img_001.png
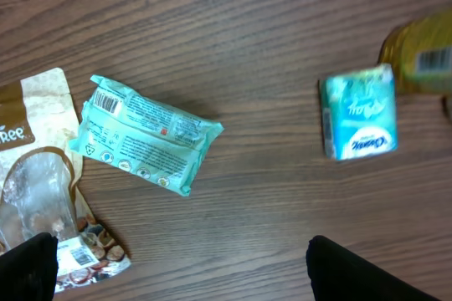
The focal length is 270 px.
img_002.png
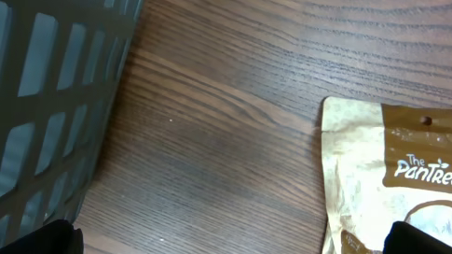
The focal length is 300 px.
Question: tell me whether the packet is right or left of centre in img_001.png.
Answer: left

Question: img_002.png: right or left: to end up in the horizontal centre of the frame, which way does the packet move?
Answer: left

